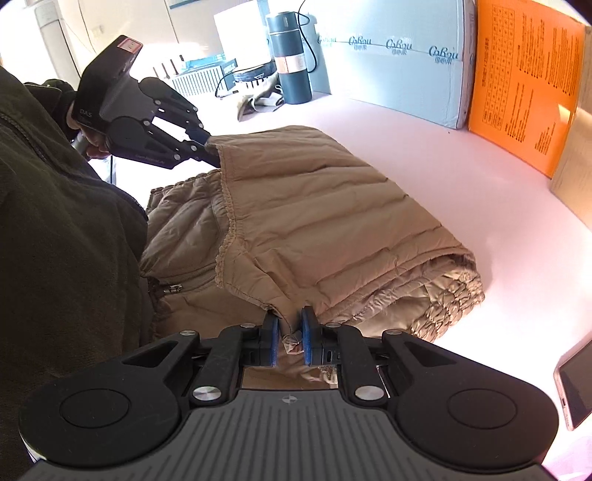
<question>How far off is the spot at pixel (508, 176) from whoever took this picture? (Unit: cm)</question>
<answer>32 centimeters.</answer>
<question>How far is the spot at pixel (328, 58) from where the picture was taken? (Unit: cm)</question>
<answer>51 centimeters.</answer>
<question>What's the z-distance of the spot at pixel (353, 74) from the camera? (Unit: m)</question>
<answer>0.50 meters.</answer>
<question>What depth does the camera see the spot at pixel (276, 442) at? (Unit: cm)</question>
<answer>4 centimeters.</answer>
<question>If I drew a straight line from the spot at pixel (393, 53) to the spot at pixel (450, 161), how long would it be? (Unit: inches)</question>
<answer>9 inches.</answer>
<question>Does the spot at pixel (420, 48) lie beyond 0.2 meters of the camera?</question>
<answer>Yep.</answer>
